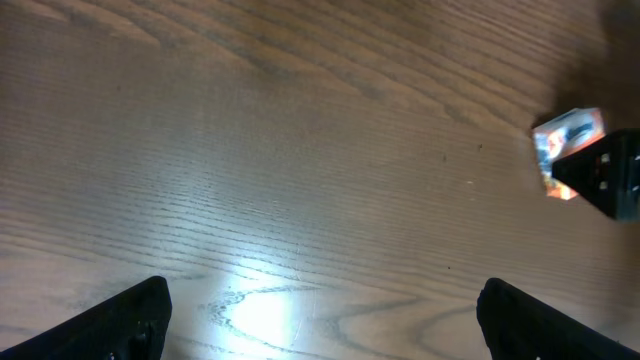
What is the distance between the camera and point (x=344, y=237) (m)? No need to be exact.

Estimated at 0.30 metres.

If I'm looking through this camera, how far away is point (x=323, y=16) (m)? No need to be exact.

About 0.26 metres from the camera.

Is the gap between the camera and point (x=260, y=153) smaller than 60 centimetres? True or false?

true

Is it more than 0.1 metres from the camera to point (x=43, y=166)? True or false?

true

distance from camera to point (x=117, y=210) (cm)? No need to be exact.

That's 26 centimetres.

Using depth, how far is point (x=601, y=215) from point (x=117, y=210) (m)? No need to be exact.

0.49 metres

